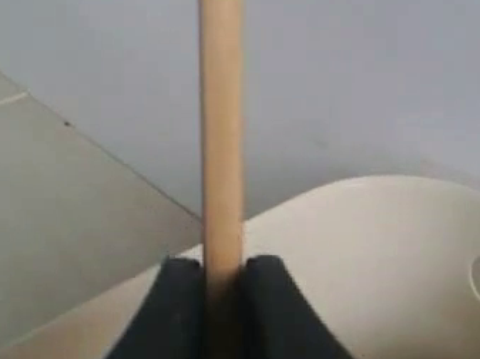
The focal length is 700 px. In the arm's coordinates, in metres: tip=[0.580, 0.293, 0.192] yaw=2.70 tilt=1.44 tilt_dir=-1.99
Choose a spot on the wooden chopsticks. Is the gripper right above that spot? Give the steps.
Wooden chopsticks: pixel (220, 13)
Spot straight below the gripper: (221, 309)
Gap right in the image: about 0.006 m
Gap up in the image: about 0.007 m
Image right, in the arm's axes = (cos(yaw), sin(yaw)) = (cos(2.70), sin(2.70)) = (-0.904, 0.427)
Image up, in the arm's axes = (-sin(yaw), cos(yaw)) = (-0.427, -0.904)
Move = gap right * image right + gap up * image up = 0.006 * (-0.904, 0.427) + 0.007 * (-0.427, -0.904) = (-0.008, -0.004) m
Target = tip + move = (0.580, 0.293) + (-0.008, -0.004) = (0.572, 0.289) m
Distance to move = sqrt((-0.008)^2 + (-0.004)^2) = 0.009 m
Lined up (within 0.02 m)? 0.009 < 0.02, so yes
